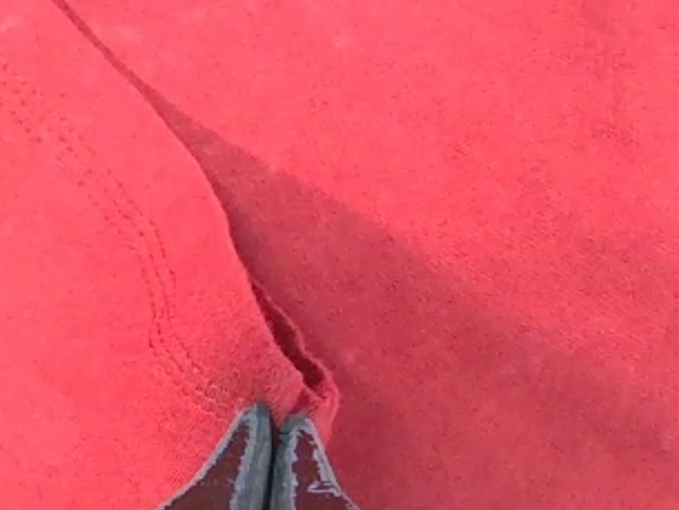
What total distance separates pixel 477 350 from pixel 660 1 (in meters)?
0.100

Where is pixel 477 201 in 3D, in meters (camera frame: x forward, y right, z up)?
(0.226, 0.035, 0.013)

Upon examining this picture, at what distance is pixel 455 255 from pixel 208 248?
2.49 inches

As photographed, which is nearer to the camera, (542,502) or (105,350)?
(105,350)

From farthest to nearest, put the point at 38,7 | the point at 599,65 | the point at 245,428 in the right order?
1. the point at 599,65
2. the point at 38,7
3. the point at 245,428

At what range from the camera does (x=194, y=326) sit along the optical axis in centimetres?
21.1

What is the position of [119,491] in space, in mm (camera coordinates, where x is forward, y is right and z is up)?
(217, -56, -61)

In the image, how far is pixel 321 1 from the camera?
215 mm

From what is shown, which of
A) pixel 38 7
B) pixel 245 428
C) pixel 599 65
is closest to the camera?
pixel 245 428

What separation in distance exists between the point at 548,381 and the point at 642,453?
0.117ft

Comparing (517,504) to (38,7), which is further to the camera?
(517,504)

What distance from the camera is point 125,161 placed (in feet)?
0.693

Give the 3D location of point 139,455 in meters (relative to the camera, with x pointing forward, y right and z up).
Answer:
(0.217, -0.051, -0.051)

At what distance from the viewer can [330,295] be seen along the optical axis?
0.222 metres

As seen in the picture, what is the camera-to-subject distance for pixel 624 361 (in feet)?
0.776

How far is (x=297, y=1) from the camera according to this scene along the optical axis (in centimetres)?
21.4

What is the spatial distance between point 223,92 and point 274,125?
0.048ft

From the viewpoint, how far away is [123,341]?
215mm

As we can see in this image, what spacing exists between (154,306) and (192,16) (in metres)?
0.070

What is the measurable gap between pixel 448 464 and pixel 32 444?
0.108 metres

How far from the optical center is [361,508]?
229mm

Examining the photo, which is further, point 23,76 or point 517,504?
point 517,504

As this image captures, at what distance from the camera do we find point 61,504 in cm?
21.6
